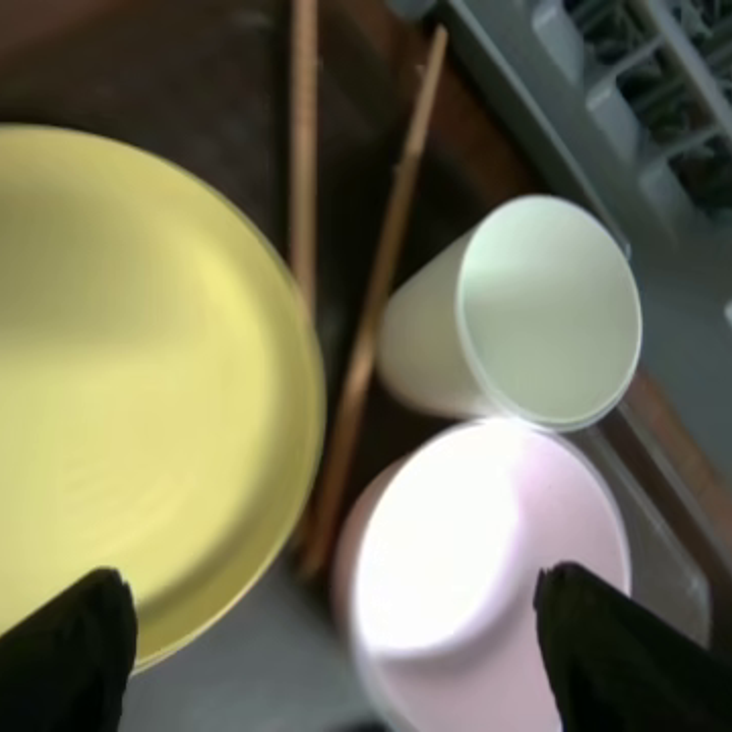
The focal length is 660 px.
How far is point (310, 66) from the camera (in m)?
0.276
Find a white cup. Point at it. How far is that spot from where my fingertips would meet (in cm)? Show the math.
Where the fingertips would meet: pixel (321, 601), depth ≈ 9.5 cm
White cup: pixel (511, 322), depth ≈ 26.2 cm
Forward = object depth − fingertip depth = 26.2 − 9.5 = 16.7 cm
Right of the fingertips ≈ 7.3 cm
Down from the fingertips ≈ -5.2 cm
Total distance = √(forward² + right² + down²) = √(16.7² + 7.3² + (-5.2)²) = 19.0 cm
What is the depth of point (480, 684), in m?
0.263
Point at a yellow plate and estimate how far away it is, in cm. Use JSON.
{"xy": [5, 383], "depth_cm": 23.0}
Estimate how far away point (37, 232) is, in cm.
24.0
